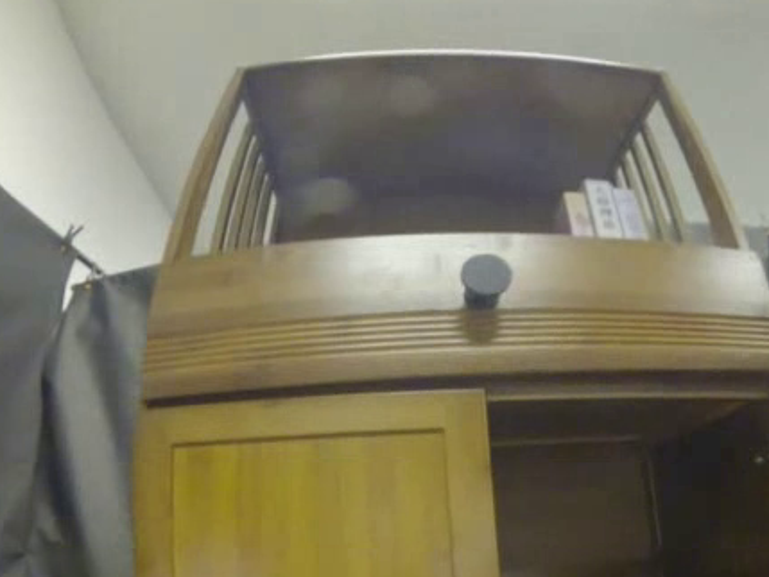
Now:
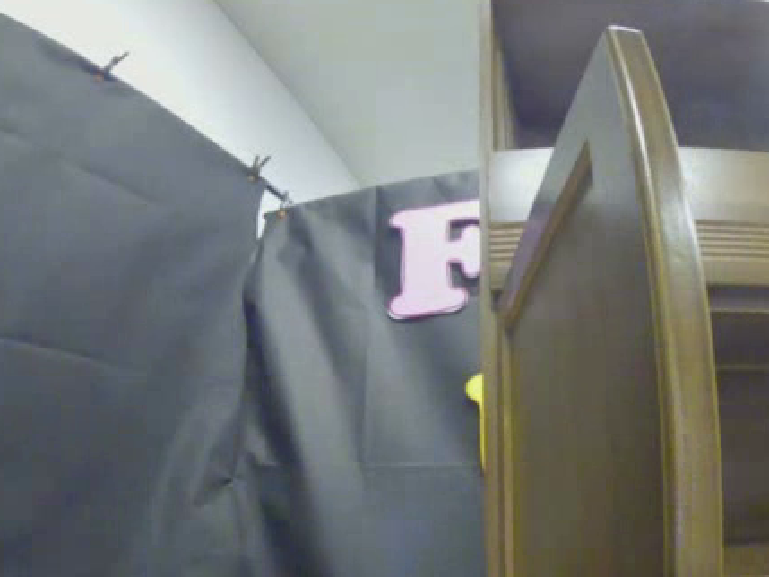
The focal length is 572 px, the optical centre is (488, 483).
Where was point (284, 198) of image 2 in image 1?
[94, 269]
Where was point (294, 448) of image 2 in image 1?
[79, 525]
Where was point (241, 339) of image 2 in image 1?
[36, 416]
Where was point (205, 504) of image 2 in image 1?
out of view
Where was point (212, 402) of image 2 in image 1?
[7, 478]
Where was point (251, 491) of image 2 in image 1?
[42, 566]
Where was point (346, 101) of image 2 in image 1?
[178, 163]
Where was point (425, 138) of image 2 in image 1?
hidden
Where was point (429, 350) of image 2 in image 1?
hidden
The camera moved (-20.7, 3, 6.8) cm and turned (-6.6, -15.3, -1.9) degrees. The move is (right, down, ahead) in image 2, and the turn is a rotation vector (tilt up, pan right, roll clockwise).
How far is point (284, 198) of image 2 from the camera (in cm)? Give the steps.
In image 1: (94, 269)
Lens distortion: too large to triangulate
Depth ≈ 156.2 cm
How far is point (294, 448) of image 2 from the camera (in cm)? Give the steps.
In image 1: (79, 525)
Lens distortion: too large to triangulate
Depth ≈ 127.8 cm
